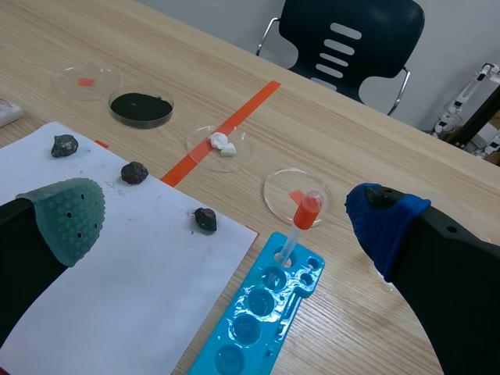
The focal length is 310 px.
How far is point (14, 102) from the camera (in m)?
0.389
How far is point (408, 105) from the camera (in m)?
1.178
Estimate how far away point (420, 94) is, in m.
1.134
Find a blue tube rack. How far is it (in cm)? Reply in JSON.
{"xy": [244, 345], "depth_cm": 22.5}
